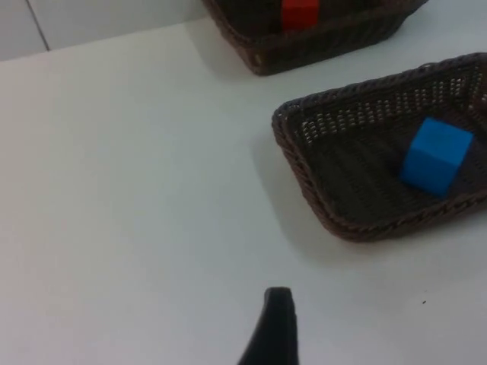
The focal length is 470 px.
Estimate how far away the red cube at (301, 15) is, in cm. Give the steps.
Physical size ~ 4.9 cm
Endpoints: (281, 15), (318, 15)
Size in the image = 318 - 281 = 37 px
Distance from the camera = focal length * physical size / size in the image = 470 * 4.9 / 37 = 62.2 cm
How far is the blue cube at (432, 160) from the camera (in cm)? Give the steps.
Physical size ~ 6.9 cm
Endpoints: (422, 188), (448, 124)
Size in the image = sqrt((448 - 422)**2 + (188 - 124)**2) = 69 px
Distance from the camera = focal length * physical size / size in the image = 470 * 6.9 / 69 = 47.0 cm
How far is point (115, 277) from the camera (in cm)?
45.7
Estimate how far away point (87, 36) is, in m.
0.71
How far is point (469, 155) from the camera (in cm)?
51.8
